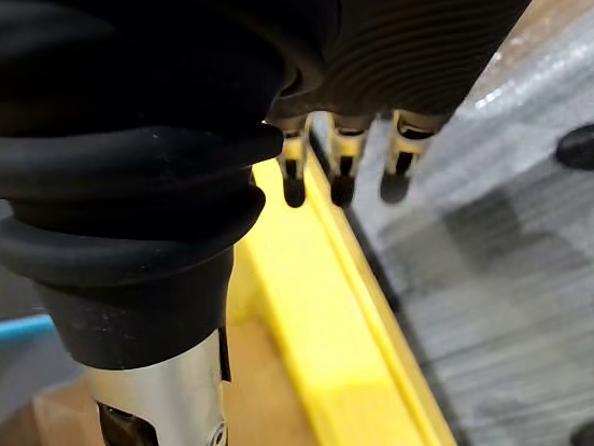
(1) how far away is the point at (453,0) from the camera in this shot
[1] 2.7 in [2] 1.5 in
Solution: 1
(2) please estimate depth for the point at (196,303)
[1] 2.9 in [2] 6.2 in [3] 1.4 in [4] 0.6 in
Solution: 1
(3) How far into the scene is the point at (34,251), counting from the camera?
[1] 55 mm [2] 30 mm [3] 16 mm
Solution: 1
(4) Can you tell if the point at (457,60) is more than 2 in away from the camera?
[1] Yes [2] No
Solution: 1
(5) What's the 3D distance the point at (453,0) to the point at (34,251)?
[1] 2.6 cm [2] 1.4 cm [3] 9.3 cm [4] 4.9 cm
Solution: 3
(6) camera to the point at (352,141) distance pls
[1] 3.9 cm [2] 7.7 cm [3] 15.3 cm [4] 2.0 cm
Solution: 3
